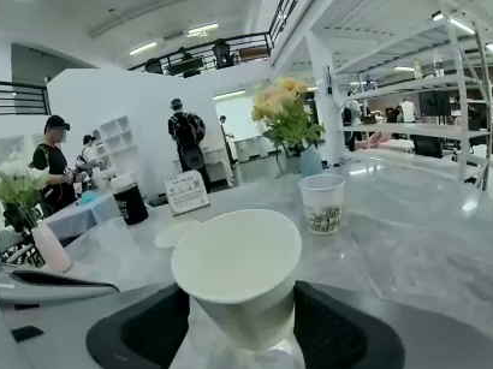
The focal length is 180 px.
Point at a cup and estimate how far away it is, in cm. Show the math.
Location: (322, 191)
Opposite edges: (303, 204), (342, 204)
Apparent span = 342 − 303 = 39 px
Real span ≈ 6.0 cm
Depth = focal length × real span / apparent span = 180 × 6.0 / 39 = 27.7 cm
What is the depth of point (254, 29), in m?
4.14
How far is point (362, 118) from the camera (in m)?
2.44
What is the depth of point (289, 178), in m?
0.63
